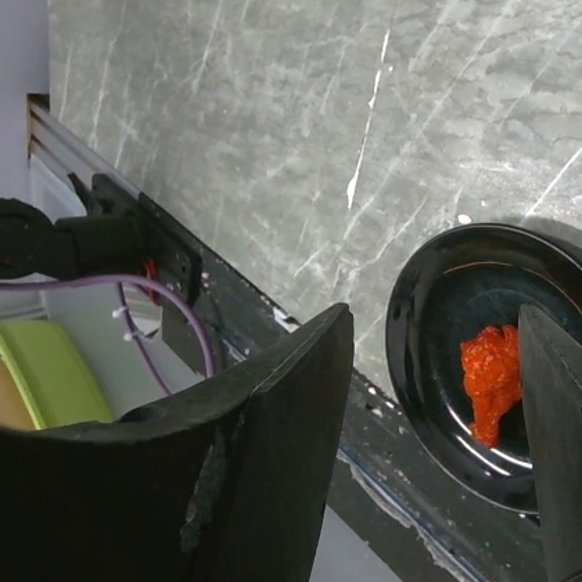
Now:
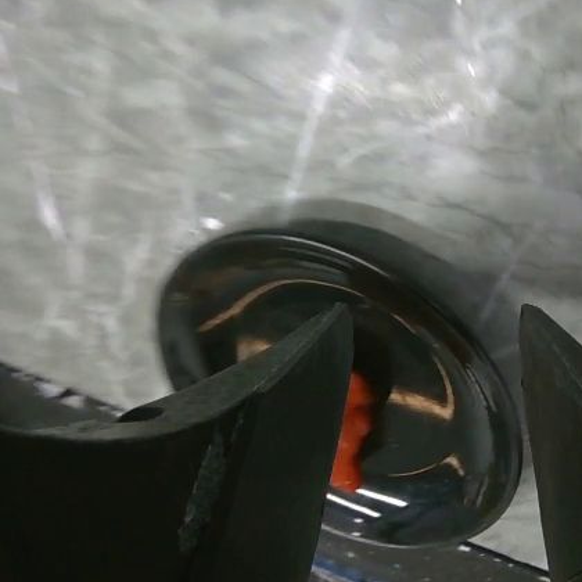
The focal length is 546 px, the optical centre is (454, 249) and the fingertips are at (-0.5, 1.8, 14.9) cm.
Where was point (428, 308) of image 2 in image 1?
out of view
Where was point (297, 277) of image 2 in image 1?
[519, 265]
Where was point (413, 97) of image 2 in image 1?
out of view
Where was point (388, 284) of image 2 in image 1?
out of view
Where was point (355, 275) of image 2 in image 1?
[563, 271]
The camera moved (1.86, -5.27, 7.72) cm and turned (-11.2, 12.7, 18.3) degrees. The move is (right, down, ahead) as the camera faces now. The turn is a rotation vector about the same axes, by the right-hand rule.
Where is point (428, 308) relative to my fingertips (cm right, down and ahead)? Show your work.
Same point in image 1: out of view, so can't triangulate
Depth by eye ~ 16.5 cm
Right of the camera = (x - centre x) * depth / focal length = (428 - 454) * 16.5 / 546 = -0.8 cm
Down from the camera = (y - centre y) * depth / focal length = (308 - 249) * 16.5 / 546 = 1.8 cm
Offset = (right, down, depth) - fingertips = (-0.8, 1.8, 16.5) - (-0.5, 1.8, 14.9) = (-0.3, 0.0, 1.6) cm
Between the fingers? maybe
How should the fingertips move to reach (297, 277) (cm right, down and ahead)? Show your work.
Same point in image 1: (519, 265)
Lens distortion: small
Corrected for the turn = (519, 265) rotated by (11.2, -12.7, -18.3) degrees = (384, 157)
Shift in y = 157 - 277 = -120 px
Pixels from centre = 157 - 249 = -92 px
Depth = (focal length * move down - pixels from centre * move ahead) / shift = (546 * (-5.27) - (-92) * 7.72) / (-120) = (-2877.42 - (-710.24)) / (-120) = -2167.18 / (-120) = 18.1 cm
Right of the camera = (x - centre x) * depth / focal length = (297 - 454) * 18.1 / 546 = -5.2 cm
Down from the camera = (y - centre y) * depth / focal length = (277 - 249) * 18.1 / 546 = 0.9 cm
Offset = (right, down, depth) - fingertips = (-5.2, 0.9, 18.1) - (-0.5, 1.8, 14.9) = (-4.7, -0.9, 3.2) cm
Between the fingers? no
